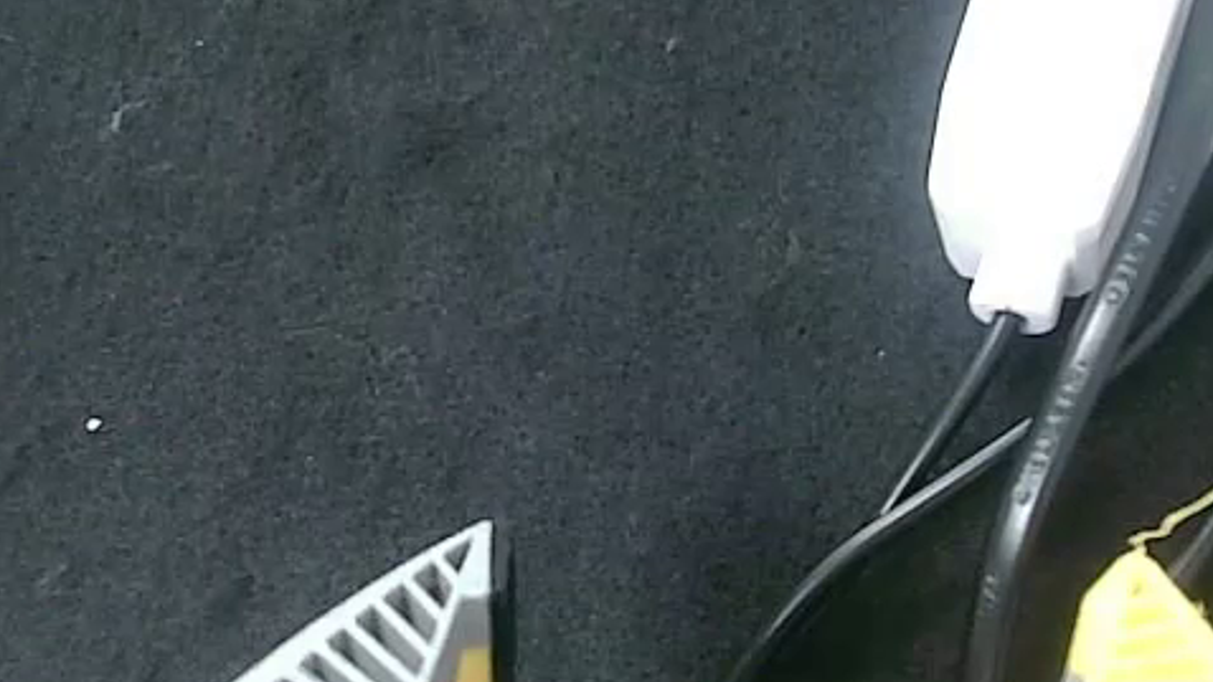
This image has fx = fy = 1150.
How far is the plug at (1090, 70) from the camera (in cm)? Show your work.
Physical span ~ 2.2 cm
Edges: (961, 33), (1163, 92)
Span in the image = sqrt((1163 - 961)**2 + (92 - 33)**2) = 210 px
Depth = focal length * physical span / span in the image = 1150 * 2.2 / 210 = 12.0 cm
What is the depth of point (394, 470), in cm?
16.5
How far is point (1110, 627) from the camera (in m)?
0.115
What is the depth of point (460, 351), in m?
0.166
